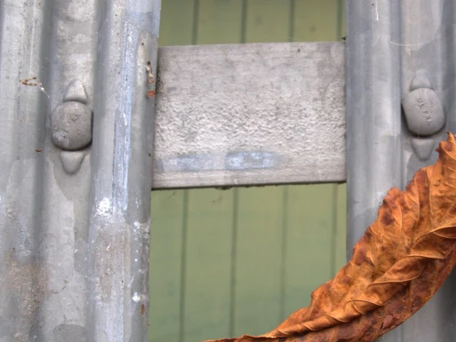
Relative to the camera, the metal bolt at column 423, row 112 sits at a depth of 39.9 centimeters.
Straight-line distance, the curled leaf at column 369, row 273 to the metal bolt at column 423, row 112: 7.7 centimeters.
The metal bolt at column 423, row 112 has a width of 1.7 centimeters.
